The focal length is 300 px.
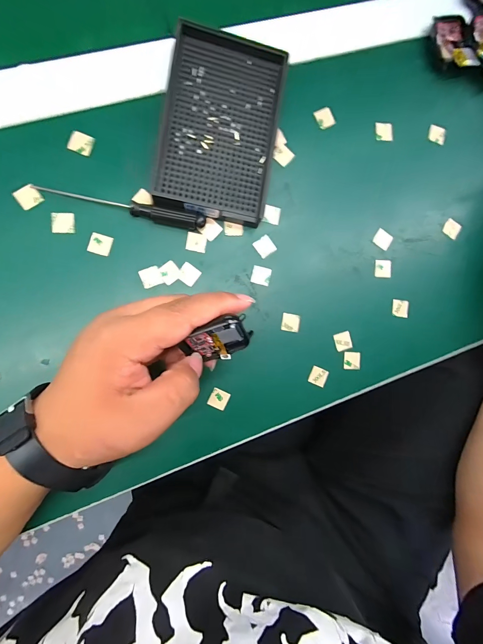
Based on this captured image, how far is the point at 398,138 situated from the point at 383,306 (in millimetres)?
160

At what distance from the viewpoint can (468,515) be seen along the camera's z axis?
0.29 meters

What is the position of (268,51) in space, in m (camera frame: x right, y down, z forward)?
(0.022, -0.218, 0.245)

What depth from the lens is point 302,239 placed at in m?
0.27

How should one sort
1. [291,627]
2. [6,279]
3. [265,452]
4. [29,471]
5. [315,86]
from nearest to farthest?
[29,471], [291,627], [6,279], [315,86], [265,452]

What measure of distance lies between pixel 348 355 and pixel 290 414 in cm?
7.6

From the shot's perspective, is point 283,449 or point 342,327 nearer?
point 342,327

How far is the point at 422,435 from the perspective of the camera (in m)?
0.33

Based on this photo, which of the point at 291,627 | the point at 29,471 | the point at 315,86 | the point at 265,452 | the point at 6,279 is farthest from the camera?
the point at 265,452

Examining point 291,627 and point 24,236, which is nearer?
point 291,627

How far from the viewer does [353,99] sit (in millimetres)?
276

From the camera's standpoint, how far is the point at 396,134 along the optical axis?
0.944 feet

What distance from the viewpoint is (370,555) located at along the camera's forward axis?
1.092ft

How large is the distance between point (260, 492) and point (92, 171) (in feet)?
1.22

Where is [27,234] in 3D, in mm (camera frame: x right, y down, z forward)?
(-166, -68, 235)

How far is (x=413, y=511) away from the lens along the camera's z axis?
1.058 ft

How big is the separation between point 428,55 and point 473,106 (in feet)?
0.21

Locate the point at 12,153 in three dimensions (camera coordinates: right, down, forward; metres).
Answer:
(-0.174, -0.128, 0.232)

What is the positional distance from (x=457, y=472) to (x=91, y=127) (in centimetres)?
46.0

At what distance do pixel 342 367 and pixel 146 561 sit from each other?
21.2 cm

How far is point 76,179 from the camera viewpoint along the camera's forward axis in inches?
9.49

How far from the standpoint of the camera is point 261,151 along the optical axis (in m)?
0.25
